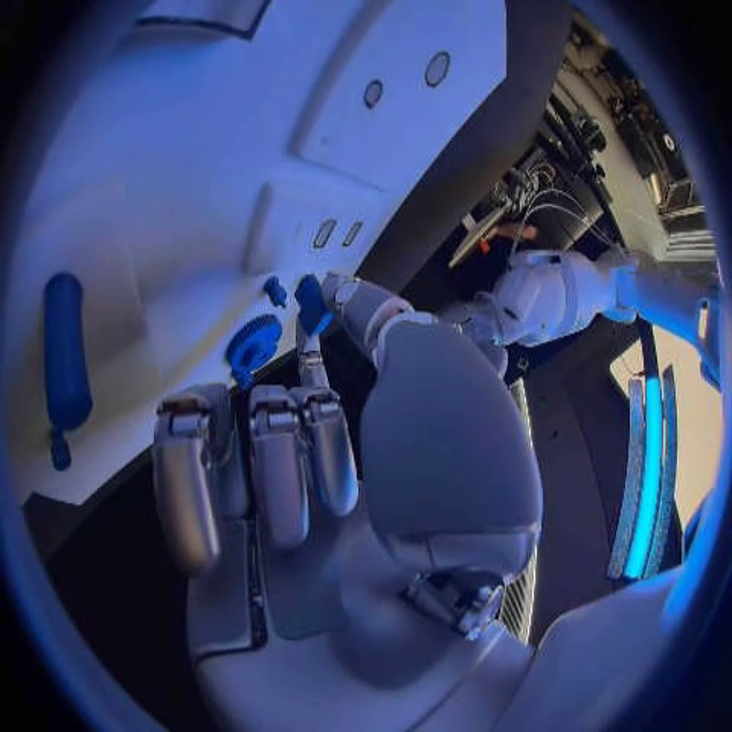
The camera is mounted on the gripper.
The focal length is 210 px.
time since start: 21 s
Check whether the distance from the camera to the spot at pixel (456, 162) exceeds 0.1 m. Reply YES or NO.
=> YES
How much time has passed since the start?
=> 21 seconds
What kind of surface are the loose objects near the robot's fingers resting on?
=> They are on a smooth white surface.
Roughly how much farther back than the small blue peg at (275, 288) is the blue gear at (252, 345)? Report lengths in metres.
=> 0.027
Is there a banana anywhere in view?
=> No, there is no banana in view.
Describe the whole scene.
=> A wide, round fisheye view shows a metallic robot hand in the foreground, with a white surface holding several blue objects beyond it. Another robot arm and a glowing cyan light strip are on the right. Cluttered equipment and cables fill the upper right background.
Of the spot at pixel (388, 249) and the spot at pixel (263, 163), which one is farther from the camera?
=> spot at pixel (388, 249)
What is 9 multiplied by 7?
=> 9 multiplied by 7 is 63.
For this photo, is the spot at pixel (292, 276) or the spot at pixel (321, 212) closer to the camera?
=> spot at pixel (321, 212)
